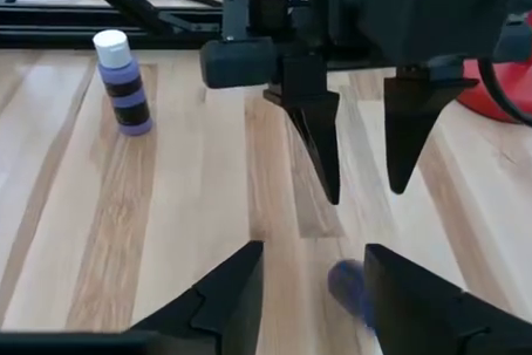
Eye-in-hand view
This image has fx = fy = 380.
Question: What is the separation between the fingertips and the small blue white-capped paint bottle at (117, 63)?
Answer: 29.8 centimetres

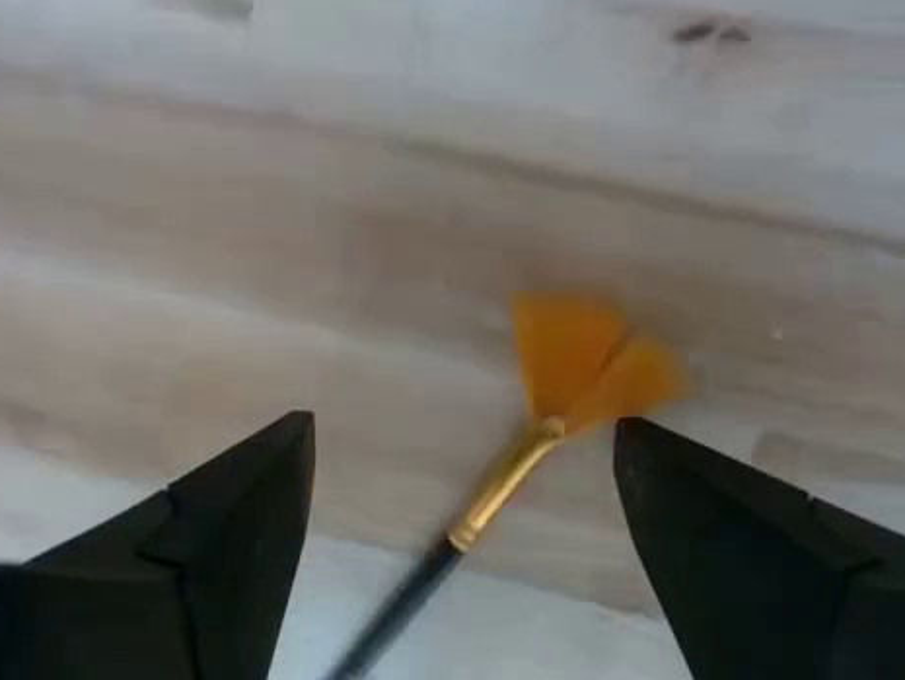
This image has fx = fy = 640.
Question: What is the separation between the fingertips and the orange-tipped brush at (600, 375)?
Answer: 2.5 centimetres

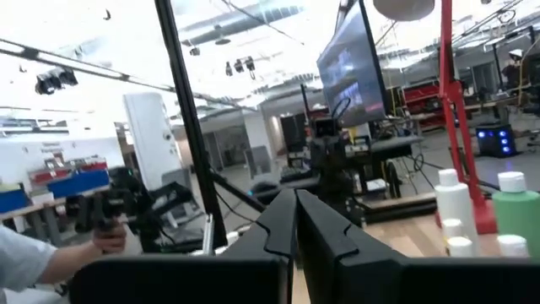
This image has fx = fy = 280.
Question: What is the separation between the fingertips and the white cap at (512, 184)?
Answer: 40.8 centimetres

